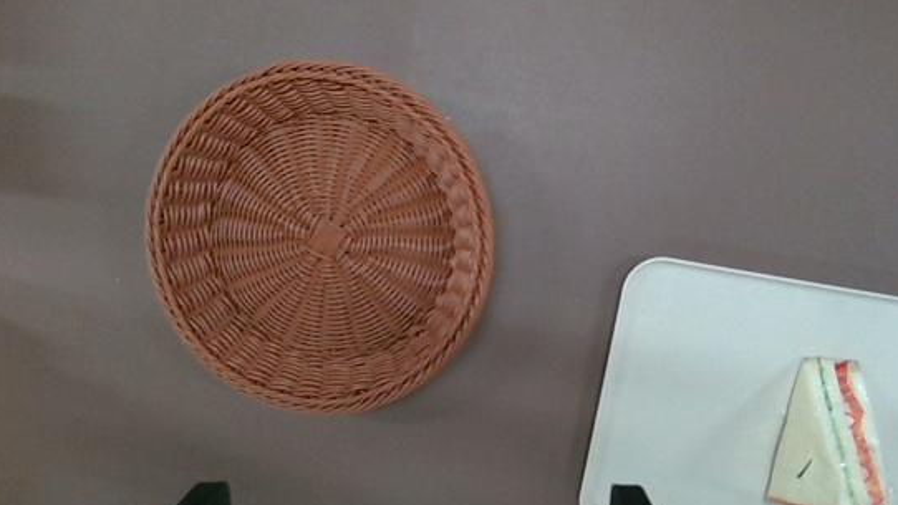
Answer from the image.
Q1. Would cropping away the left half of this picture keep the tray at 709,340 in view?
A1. yes

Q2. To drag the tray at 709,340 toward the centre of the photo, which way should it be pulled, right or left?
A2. left

